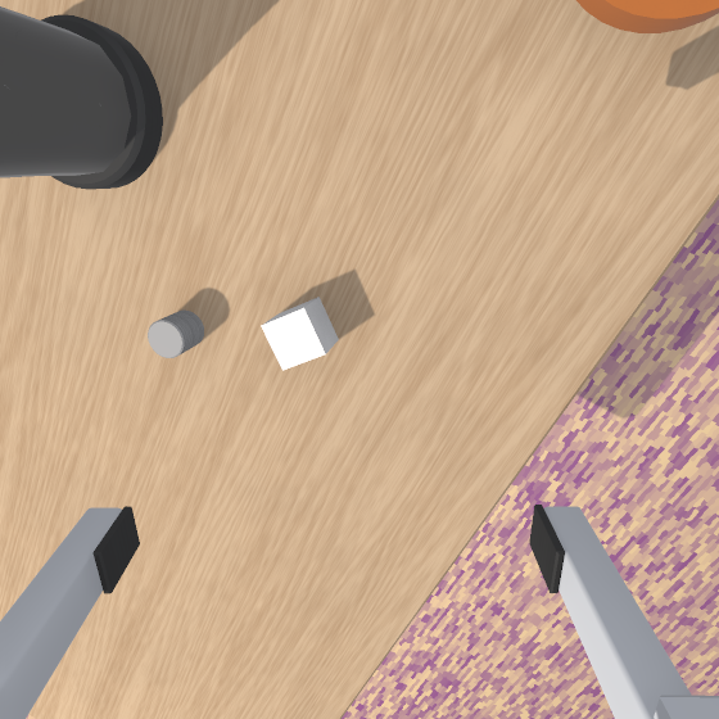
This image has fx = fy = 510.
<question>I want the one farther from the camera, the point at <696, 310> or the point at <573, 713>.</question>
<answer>The point at <573, 713>.</answer>
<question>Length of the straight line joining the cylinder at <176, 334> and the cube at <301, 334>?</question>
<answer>82 millimeters.</answer>
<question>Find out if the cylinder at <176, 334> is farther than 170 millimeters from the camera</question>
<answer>Yes.</answer>
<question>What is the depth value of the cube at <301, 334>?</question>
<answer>295 millimeters.</answer>
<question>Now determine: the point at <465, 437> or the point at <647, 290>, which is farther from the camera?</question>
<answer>The point at <465, 437>.</answer>
